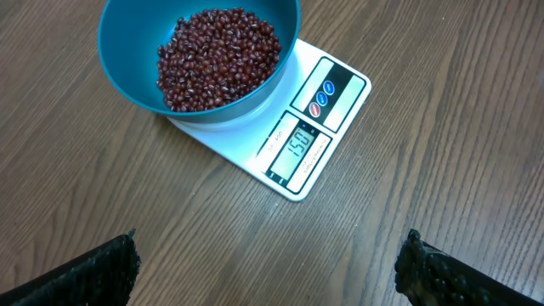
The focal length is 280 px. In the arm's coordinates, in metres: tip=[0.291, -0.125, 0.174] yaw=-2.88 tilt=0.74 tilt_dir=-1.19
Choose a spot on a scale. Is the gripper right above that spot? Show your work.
Scale: at (278, 141)
Going straight down, the gripper lands at: (290, 238)
Offset right in the image ~ -0.010 m
Offset up in the image ~ 0.094 m
Image right, in the arm's axes = (cos(yaw), sin(yaw)) = (cos(-2.88), sin(-2.88)) = (-0.966, -0.259)
Image up, in the arm's axes = (-sin(yaw), cos(yaw)) = (0.259, -0.966)
Move = offset right * image right + offset up * image up = -0.010 * (-0.966, -0.259) + 0.094 * (0.259, -0.966) = (0.034, -0.088) m
New position = tip + move = (0.291, -0.125) + (0.034, -0.088) = (0.325, -0.213) m
Length of the move = sqrt(0.034**2 + (-0.088)**2) = 0.094 m
Lined up (within 0.02 m)? 0.094 >= 0.02, so no
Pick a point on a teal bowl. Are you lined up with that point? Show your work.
Teal bowl: at (138, 20)
Going straight down, the gripper lands at: (290, 238)
Offset right in the image ~ -0.139 m
Offset up in the image ~ 0.199 m
Image right, in the arm's axes = (cos(yaw), sin(yaw)) = (cos(-2.88), sin(-2.88)) = (-0.966, -0.259)
Image up, in the arm's axes = (-sin(yaw), cos(yaw)) = (0.259, -0.966)
Move = offset right * image right + offset up * image up = -0.139 * (-0.966, -0.259) + 0.199 * (0.259, -0.966) = (0.186, -0.156) m
New position = tip + move = (0.291, -0.125) + (0.186, -0.156) = (0.477, -0.281) m
Length of the move = sqrt(0.186**2 + (-0.156)**2) = 0.243 m
Lined up (within 0.02 m)? 0.243 >= 0.02, so no
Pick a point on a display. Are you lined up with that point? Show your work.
Display: at (299, 143)
Going straight down, the gripper lands at: (290, 238)
Offset right in the image ~ 0.011 m
Offset up in the image ~ 0.091 m
Image right, in the arm's axes = (cos(yaw), sin(yaw)) = (cos(-2.88), sin(-2.88)) = (-0.966, -0.259)
Image up, in the arm's axes = (-sin(yaw), cos(yaw)) = (0.259, -0.966)
Move = offset right * image right + offset up * image up = 0.011 * (-0.966, -0.259) + 0.091 * (0.259, -0.966) = (0.013, -0.091) m
New position = tip + move = (0.291, -0.125) + (0.013, -0.091) = (0.304, -0.216) m
Length of the move = sqrt(0.013**2 + (-0.091)**2) = 0.092 m
Lined up (within 0.02 m)? 0.092 >= 0.02, so no
